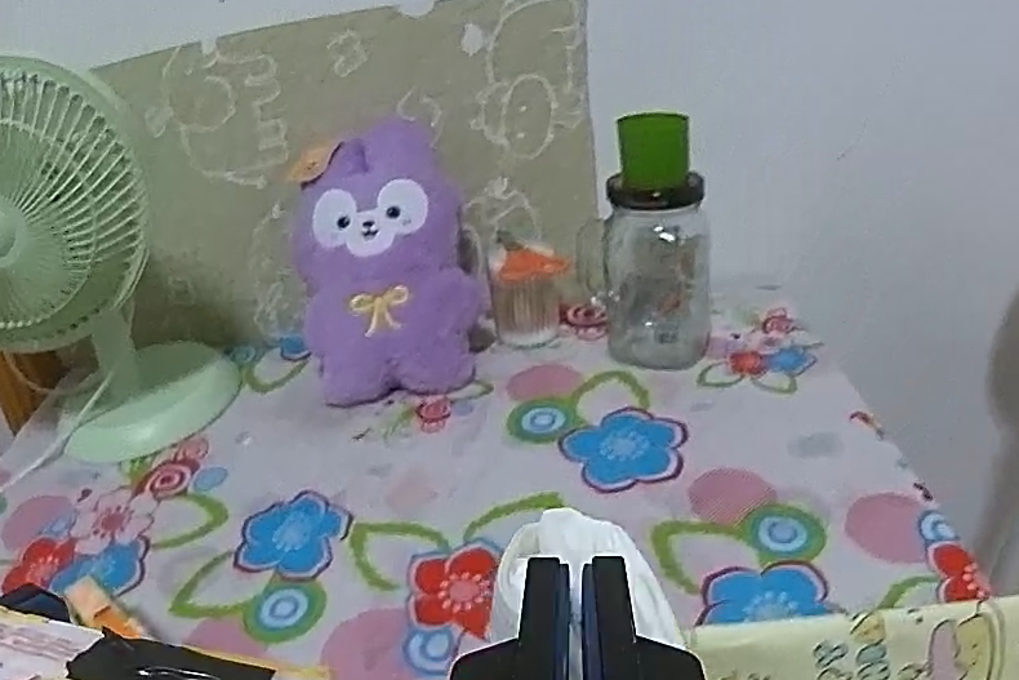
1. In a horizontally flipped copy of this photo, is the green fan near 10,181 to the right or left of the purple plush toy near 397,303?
Right.
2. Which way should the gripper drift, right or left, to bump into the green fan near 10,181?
Left.
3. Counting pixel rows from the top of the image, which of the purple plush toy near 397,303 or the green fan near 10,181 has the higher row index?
The purple plush toy.
